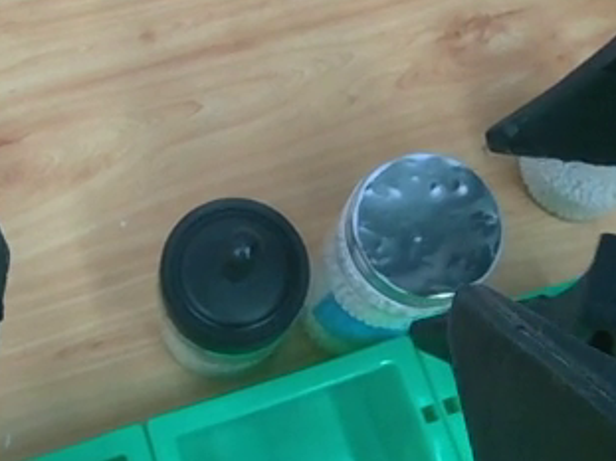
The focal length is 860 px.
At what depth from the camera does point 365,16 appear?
51.1 centimetres

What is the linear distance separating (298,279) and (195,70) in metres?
0.186

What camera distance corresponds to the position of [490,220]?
326mm

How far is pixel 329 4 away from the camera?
1.673 feet

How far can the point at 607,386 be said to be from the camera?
4.07 inches

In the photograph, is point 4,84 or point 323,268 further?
point 4,84

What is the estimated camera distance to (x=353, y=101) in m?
0.495

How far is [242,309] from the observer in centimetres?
34.3

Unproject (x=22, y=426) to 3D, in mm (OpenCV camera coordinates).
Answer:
(-143, 98, 420)

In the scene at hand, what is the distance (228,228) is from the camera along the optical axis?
1.151ft

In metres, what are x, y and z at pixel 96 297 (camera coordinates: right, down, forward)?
(-0.112, 0.035, 0.443)

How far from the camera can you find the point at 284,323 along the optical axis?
346 mm

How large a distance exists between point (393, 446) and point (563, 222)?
16.6 centimetres

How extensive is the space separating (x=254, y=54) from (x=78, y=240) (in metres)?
0.148

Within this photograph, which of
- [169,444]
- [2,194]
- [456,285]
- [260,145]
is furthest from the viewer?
[260,145]

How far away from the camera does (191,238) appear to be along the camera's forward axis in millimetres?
348

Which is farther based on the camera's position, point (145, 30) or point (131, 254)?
point (145, 30)

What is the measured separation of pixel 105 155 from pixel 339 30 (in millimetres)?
157

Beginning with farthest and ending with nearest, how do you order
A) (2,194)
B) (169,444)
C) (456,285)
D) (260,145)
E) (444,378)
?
(260,145) → (2,194) → (444,378) → (169,444) → (456,285)

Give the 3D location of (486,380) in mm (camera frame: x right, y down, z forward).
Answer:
(27, 23, 135)

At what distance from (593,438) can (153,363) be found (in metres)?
0.360

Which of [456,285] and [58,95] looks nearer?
[456,285]

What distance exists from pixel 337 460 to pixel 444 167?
0.592ft
